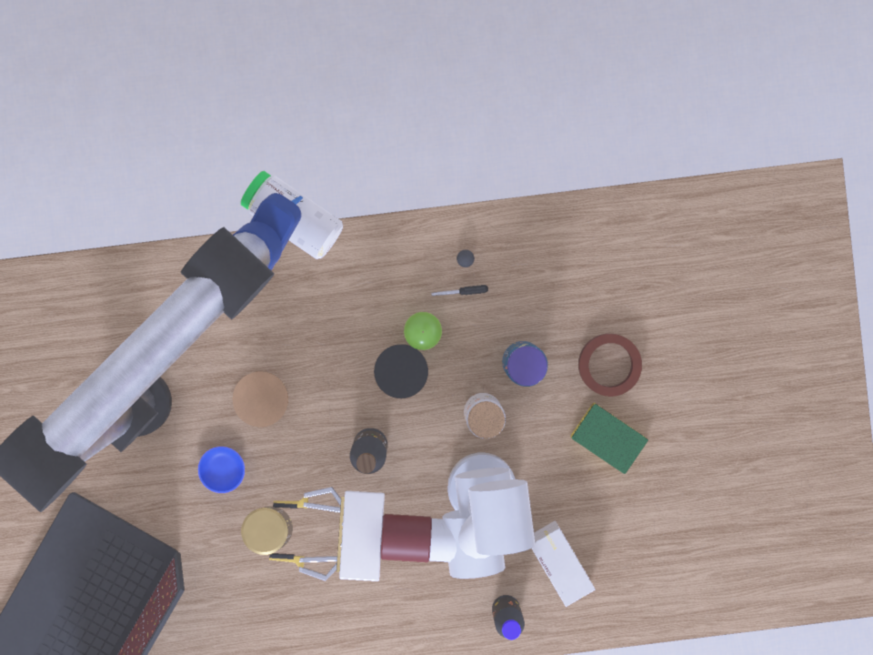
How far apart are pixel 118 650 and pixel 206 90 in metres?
1.424

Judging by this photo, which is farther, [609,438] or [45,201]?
[45,201]

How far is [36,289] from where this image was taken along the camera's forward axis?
251.6cm

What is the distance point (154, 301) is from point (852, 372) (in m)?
1.213

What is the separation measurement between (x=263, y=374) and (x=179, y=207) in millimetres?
1027

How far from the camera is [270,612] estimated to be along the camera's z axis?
2549 millimetres

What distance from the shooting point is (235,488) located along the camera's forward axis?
253.7cm

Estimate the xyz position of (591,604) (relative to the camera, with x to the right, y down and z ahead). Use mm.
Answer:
(270, 483, 2556)

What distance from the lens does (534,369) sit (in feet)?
7.943

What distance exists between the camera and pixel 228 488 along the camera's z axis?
252.0cm

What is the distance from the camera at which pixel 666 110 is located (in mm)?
3442

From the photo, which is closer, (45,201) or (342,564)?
(342,564)

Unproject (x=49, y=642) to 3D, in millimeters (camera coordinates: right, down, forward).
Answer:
(-668, 544, 2532)

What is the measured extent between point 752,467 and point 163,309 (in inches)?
43.95

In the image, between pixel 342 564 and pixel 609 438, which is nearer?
pixel 342 564

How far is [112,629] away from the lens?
2.534 m

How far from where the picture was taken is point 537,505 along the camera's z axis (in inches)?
100.24
